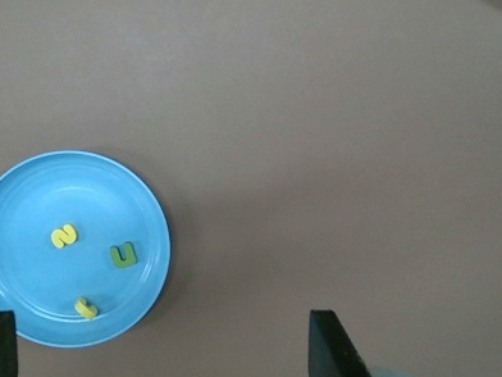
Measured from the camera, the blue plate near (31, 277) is 50.8 cm away.
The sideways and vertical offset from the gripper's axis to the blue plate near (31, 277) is 15.9 cm left and 11.6 cm down.
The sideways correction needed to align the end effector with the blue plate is 15.9 cm left.
